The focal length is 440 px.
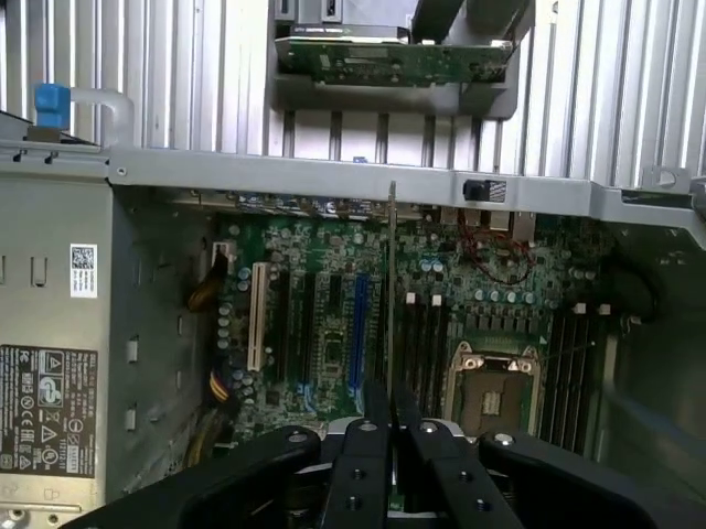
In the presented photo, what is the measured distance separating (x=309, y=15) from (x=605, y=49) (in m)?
0.250

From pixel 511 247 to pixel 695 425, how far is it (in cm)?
16.8

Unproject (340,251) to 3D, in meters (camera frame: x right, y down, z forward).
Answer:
(-0.010, -0.014, 0.353)

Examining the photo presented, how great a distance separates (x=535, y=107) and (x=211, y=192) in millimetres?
282

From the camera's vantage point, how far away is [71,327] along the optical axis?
0.207 metres

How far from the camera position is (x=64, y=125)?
207 millimetres

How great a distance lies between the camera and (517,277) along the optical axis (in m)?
0.355

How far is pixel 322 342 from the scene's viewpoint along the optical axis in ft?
1.175

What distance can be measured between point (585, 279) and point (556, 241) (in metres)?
0.040

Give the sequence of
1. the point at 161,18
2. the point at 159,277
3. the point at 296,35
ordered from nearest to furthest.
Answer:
the point at 159,277 < the point at 296,35 < the point at 161,18

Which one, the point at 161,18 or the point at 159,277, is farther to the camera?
the point at 161,18

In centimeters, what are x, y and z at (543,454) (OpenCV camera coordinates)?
(4.2, 4.1, 9.4)

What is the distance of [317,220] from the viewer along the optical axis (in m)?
0.351

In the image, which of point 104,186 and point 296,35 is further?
point 296,35

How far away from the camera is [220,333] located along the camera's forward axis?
1.149 ft

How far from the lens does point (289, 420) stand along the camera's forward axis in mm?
363

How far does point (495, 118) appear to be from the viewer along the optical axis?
36.5 centimetres
